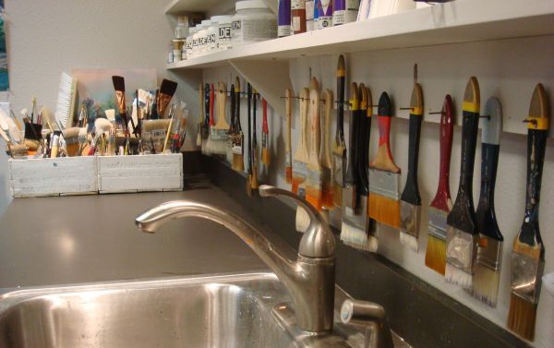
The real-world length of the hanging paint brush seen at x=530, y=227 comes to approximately 28 centimeters.
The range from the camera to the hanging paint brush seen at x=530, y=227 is 96 centimeters.
